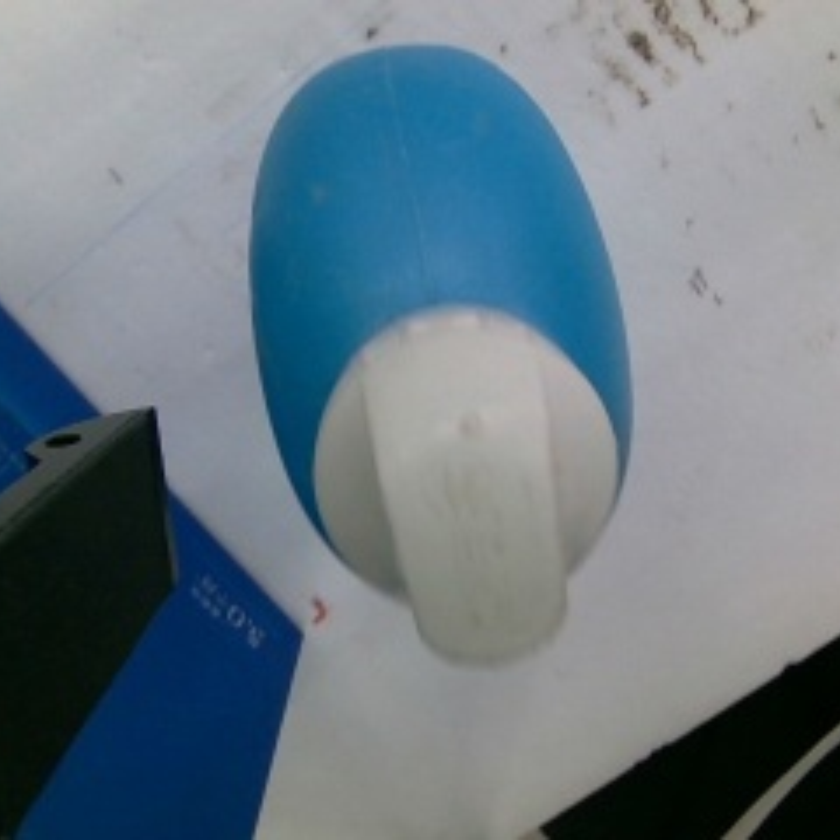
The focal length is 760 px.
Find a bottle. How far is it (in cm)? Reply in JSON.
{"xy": [439, 351], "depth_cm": 7.8}
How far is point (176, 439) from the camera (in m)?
0.273
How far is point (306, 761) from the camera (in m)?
0.318
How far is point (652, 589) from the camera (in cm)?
30.5
